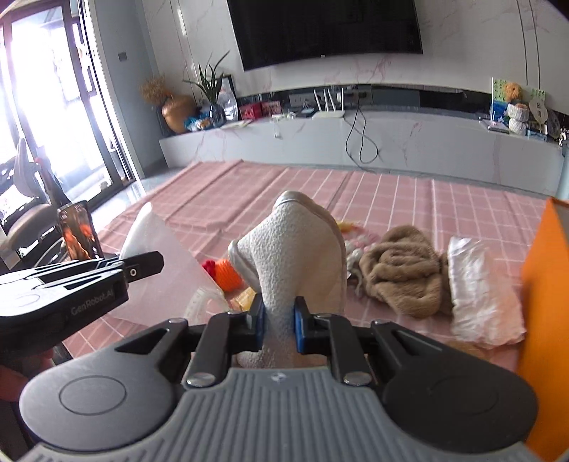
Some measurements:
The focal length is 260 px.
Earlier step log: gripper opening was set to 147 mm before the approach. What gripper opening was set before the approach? It was set to 147 mm.
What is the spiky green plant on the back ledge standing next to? It's next to a round brown vase holding dried stems.
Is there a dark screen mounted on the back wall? Yes, a large dark screen is up on the back wall.
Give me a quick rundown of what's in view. A black gripper is in the foreground over a table with a pink striped covering, with white and brown cloth-like items scattered on it. An orange surface stands at the right edge and a large window is on the left. Behind the table, a white ledge holds plants and small items, with a dark screen on the wall above.
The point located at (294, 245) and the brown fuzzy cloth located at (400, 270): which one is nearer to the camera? point located at (294, 245)
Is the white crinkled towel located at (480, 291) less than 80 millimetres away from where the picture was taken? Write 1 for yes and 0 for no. 0
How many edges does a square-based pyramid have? A square-based pyramid has 8 edges.
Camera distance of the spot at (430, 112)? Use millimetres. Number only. 1277
